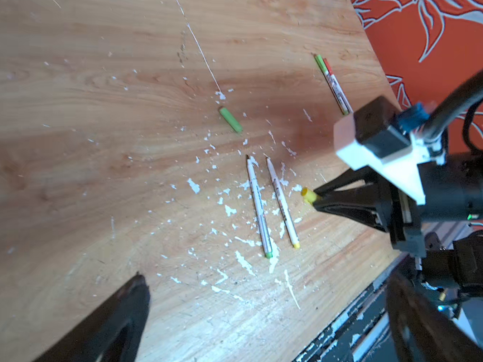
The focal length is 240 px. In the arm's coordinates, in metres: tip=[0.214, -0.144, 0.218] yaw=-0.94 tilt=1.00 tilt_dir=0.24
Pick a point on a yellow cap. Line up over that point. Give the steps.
Yellow cap: pixel (310, 196)
Where the gripper would land: (162, 275)
Offset right in the image ~ 0.131 m
Offset up in the image ~ 0.075 m
Image right, in the arm's axes = (cos(yaw), sin(yaw)) = (cos(-0.94), sin(-0.94)) = (0.590, -0.808)
Image up, in the arm's axes = (-sin(yaw), cos(yaw)) = (0.808, 0.590)
Move = offset right * image right + offset up * image up = 0.131 * (0.590, -0.808) + 0.075 * (0.808, 0.590) = (0.138, -0.062) m
New position = tip + move = (0.214, -0.144) + (0.138, -0.062) = (0.352, -0.206) m
Length of the move = sqrt(0.138**2 + (-0.062)**2) = 0.151 m
Lined up before the move (within 0.02 m)? 0.151 >= 0.02, so no
